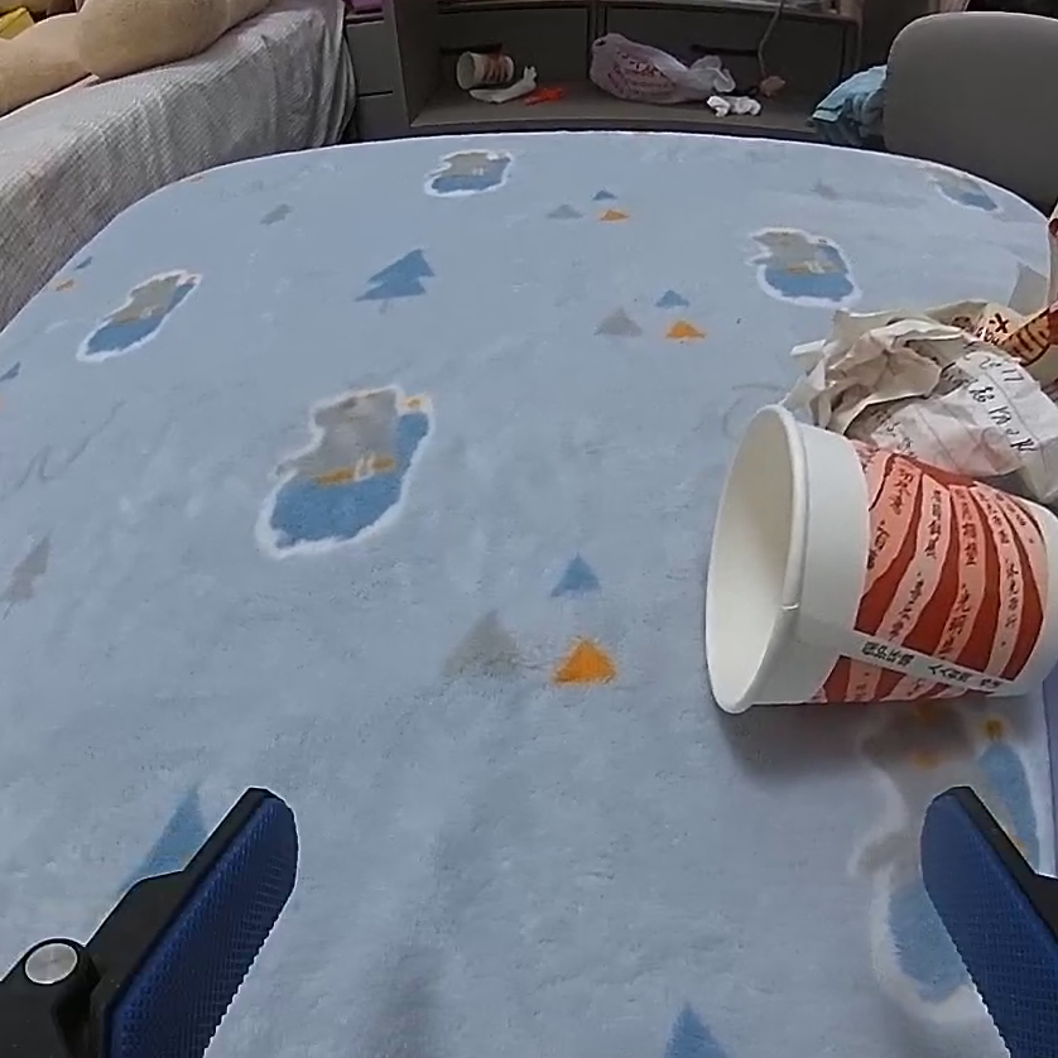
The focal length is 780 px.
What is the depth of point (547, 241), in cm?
36.6
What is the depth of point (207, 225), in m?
0.41
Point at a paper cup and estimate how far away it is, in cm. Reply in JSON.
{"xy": [867, 575], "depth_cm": 15.1}
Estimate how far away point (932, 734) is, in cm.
19.1
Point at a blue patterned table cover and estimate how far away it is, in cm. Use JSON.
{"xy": [607, 1053], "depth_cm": 14.1}
